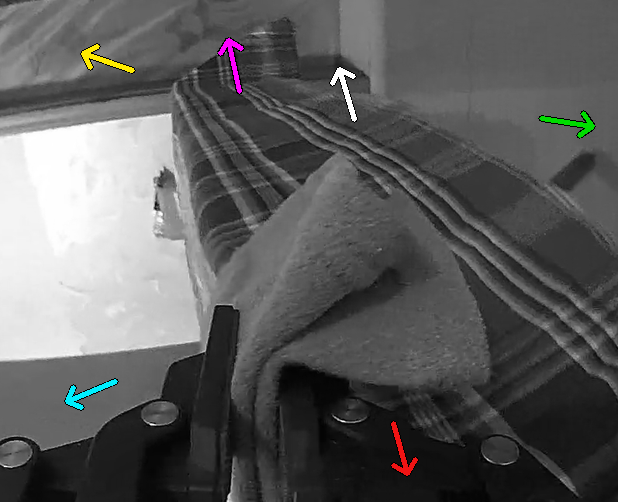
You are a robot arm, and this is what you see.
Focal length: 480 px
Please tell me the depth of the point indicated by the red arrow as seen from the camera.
About 7 centimeters.
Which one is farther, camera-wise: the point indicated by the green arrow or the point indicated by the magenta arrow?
The point indicated by the magenta arrow.
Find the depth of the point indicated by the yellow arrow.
About 151 centimeters.
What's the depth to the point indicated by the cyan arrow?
About 157 centimeters.
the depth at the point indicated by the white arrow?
About 175 centimeters.
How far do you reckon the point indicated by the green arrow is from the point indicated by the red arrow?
About 92 centimeters.
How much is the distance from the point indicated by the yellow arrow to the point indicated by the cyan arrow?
About 130 centimeters.
